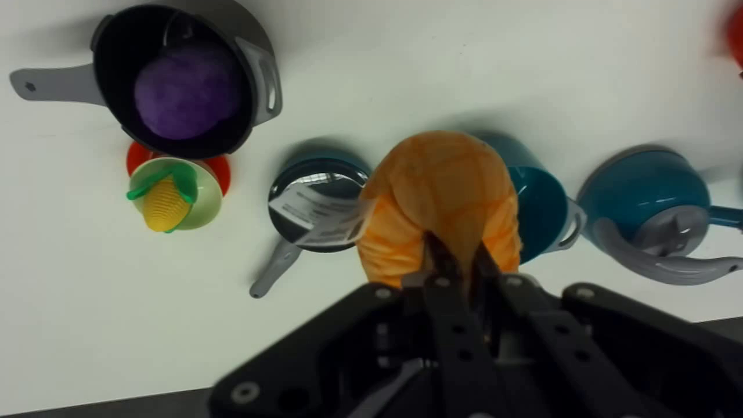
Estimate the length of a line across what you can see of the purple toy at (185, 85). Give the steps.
True size ≈ 6.6 cm
Edges: (168, 49), (208, 130)
Apparent size = √((208 - 168)² + (130 - 49)²) = 90 px
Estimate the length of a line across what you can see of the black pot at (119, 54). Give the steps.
True size ≈ 19.6 cm
Edges: (19, 95), (277, 72)
Apparent size = √((277 - 19)² + (95 - 72)²) = 259 px
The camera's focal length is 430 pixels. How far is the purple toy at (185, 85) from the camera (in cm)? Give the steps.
Depth = focal length · true size / apparent size = 430 · 6.6 / 90 = 31.5 cm
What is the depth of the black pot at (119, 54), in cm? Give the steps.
Depth = focal length · true size / apparent size = 430 · 19.6 / 259 = 32.5 cm
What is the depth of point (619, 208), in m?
0.414
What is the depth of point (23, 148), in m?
0.404
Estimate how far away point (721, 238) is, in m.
0.499
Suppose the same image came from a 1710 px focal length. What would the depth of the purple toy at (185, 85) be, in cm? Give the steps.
Depth = focal length · true size / apparent size = 1710 · 6.6 / 90 = 125.4 cm
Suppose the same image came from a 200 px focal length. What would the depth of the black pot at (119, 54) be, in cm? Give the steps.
Depth = focal length · true size / apparent size = 200 · 19.6 / 259 = 15.1 cm
